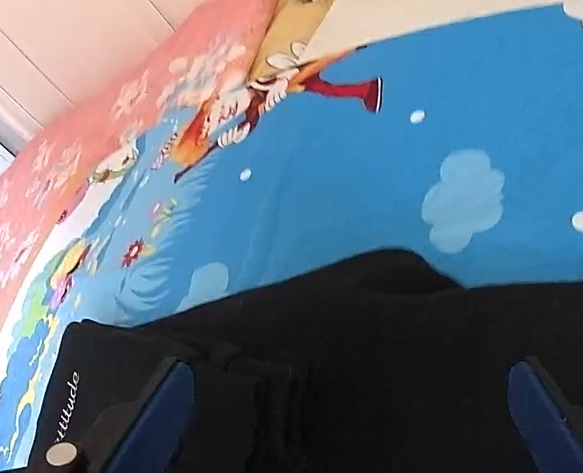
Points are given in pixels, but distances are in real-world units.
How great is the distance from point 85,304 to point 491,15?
21.27 inches

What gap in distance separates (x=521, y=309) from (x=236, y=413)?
0.142 m

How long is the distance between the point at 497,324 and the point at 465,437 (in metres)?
0.047

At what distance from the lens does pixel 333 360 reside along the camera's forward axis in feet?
0.665

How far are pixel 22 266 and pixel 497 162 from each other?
2.811 ft

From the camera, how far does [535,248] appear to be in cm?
21.4

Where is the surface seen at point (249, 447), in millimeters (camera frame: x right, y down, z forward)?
(-22, 101, 197)

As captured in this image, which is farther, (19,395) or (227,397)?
(19,395)

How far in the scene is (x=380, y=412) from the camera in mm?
178

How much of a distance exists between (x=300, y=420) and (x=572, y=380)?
125 mm

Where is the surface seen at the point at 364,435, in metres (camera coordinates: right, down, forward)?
(0.030, 0.087, 0.178)

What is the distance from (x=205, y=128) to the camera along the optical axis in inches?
21.55

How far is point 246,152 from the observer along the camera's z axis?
0.447 m

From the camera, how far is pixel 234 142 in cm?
47.7

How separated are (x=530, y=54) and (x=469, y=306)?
248 millimetres

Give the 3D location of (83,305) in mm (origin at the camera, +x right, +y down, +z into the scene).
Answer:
(-255, 81, 494)

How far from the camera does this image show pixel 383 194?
303 mm

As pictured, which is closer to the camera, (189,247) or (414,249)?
(414,249)

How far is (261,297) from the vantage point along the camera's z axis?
0.853 feet

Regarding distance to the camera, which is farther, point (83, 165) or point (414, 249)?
point (83, 165)

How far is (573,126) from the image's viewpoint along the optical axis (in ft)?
0.787

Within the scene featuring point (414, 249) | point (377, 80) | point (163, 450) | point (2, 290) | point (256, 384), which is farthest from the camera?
point (2, 290)

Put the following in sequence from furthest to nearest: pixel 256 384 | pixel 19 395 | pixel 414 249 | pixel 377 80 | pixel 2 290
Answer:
1. pixel 2 290
2. pixel 19 395
3. pixel 377 80
4. pixel 414 249
5. pixel 256 384
